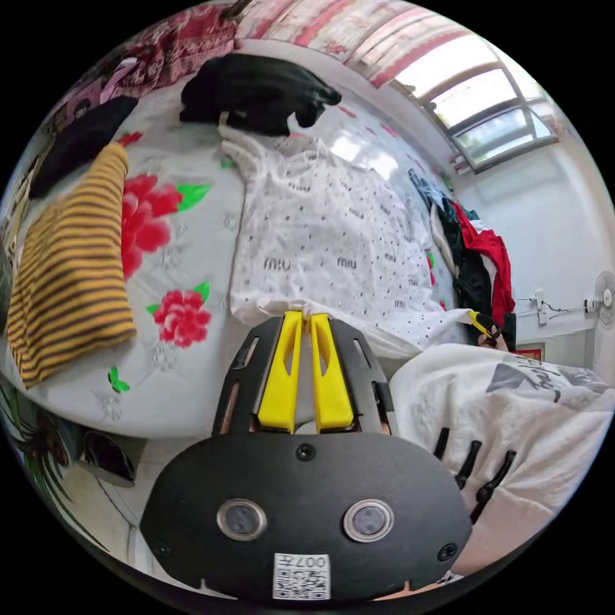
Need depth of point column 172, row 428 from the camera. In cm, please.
23.4 cm.
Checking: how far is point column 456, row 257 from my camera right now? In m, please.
0.935 m.
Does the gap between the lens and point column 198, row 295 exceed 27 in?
Nope.
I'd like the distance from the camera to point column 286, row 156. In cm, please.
46.8 cm.
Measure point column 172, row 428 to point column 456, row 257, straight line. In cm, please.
153.7 cm.
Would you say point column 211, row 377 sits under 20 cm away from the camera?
Nope.
